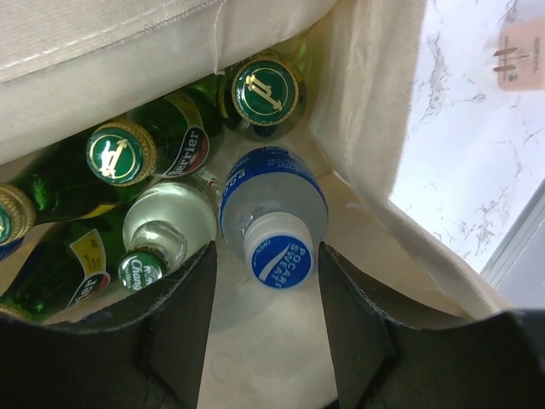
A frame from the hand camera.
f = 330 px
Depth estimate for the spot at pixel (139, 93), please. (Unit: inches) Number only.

4.9

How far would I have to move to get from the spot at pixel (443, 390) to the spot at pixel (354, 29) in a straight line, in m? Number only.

0.090

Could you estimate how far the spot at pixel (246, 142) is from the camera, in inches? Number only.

12.7

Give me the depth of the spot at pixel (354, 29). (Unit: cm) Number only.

9.4

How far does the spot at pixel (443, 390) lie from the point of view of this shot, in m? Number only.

0.049

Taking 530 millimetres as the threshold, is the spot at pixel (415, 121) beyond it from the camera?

No

